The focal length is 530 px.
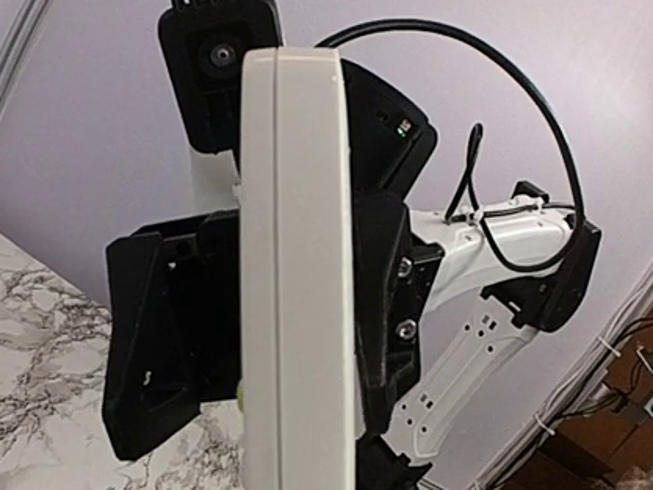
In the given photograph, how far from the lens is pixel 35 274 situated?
68.8 cm

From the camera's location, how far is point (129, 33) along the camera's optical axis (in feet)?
2.32

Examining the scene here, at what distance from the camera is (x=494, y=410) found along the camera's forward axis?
2.553 feet

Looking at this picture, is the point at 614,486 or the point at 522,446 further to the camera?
the point at 614,486

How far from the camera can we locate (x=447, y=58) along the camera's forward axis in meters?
0.69

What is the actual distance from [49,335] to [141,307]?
1.781 ft

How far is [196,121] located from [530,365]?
0.73m

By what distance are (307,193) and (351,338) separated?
2.1 cm

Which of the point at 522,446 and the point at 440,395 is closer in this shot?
the point at 440,395

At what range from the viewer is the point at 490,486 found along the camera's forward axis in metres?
0.79

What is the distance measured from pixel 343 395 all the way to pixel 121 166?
0.75 meters

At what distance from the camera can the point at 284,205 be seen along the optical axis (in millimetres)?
72

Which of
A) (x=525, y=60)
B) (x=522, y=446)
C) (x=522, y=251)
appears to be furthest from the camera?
(x=522, y=446)

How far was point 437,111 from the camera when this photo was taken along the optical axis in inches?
27.74

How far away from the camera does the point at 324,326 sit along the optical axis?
0.230ft

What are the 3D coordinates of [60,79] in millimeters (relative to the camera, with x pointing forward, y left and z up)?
(725, 407, 266)

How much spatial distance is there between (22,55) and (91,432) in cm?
60.0

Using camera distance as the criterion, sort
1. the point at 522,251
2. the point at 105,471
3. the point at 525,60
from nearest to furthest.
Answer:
1. the point at 522,251
2. the point at 105,471
3. the point at 525,60

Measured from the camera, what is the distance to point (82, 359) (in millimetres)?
595

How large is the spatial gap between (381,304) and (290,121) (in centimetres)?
7.1

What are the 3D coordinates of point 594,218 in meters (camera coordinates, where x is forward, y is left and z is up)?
(0.714, -0.394, 0.045)

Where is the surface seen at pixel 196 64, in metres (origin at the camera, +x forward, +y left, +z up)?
(0.153, 0.039, 0.056)

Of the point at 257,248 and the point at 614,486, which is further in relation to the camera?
the point at 614,486
